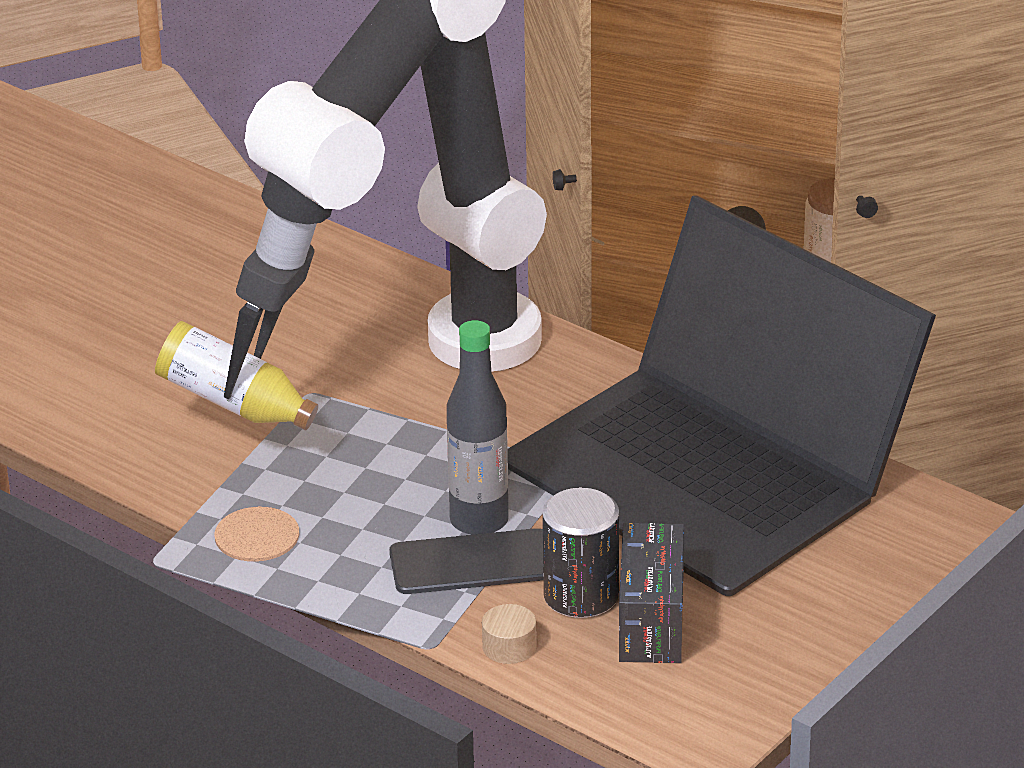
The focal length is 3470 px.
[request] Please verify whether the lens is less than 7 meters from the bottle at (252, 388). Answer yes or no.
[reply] yes
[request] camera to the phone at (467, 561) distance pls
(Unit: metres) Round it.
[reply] around 3.5 meters
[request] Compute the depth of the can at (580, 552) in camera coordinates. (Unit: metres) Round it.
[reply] around 3.3 meters
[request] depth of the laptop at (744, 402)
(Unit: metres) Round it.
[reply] around 3.6 meters
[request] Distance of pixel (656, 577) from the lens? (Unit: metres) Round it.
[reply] around 3.3 meters
